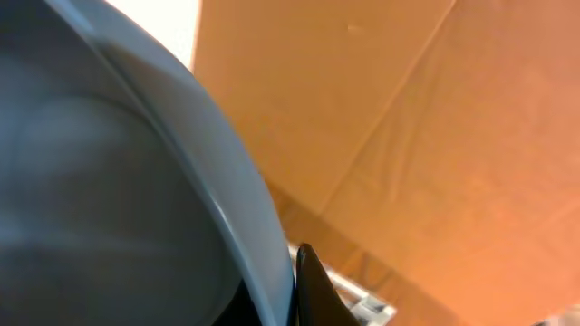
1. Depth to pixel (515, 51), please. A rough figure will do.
0.36 m
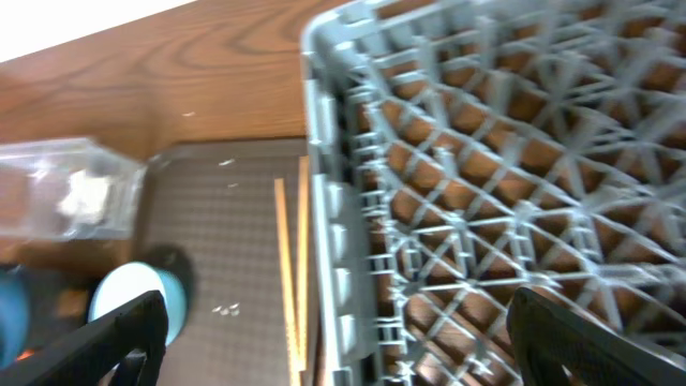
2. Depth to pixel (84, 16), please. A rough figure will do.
0.62 m
